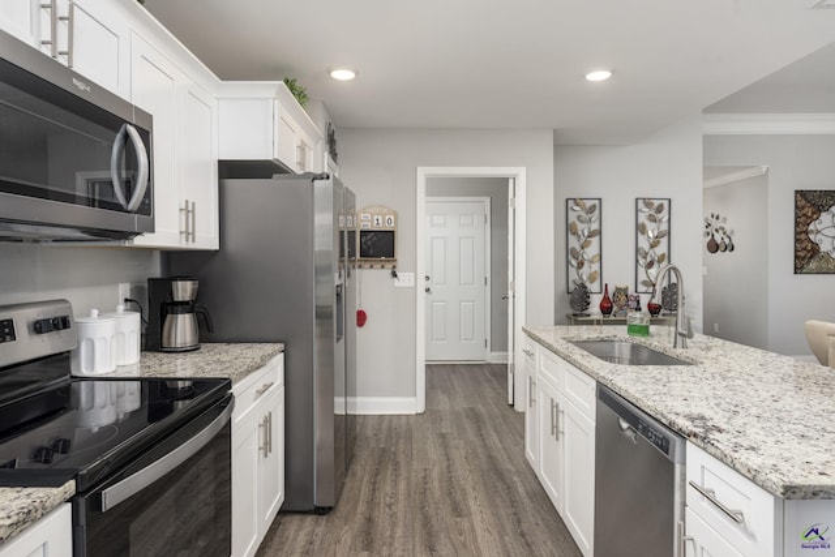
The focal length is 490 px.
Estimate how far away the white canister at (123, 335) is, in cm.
183.4
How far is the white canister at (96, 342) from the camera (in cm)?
167.7
